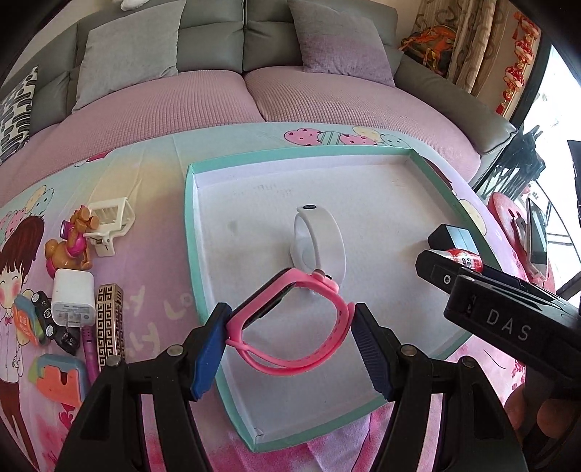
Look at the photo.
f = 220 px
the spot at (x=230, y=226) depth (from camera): 18.7 centimetres
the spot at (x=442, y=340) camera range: 15.3 centimetres
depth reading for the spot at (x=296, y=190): 21.9 centimetres
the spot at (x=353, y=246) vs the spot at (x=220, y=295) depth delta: 3.6 centimetres
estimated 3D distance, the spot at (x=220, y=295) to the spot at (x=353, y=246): 11.8 centimetres
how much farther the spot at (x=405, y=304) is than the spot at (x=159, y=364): 10.4 centimetres
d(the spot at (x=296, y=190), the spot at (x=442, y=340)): 20.2 centimetres
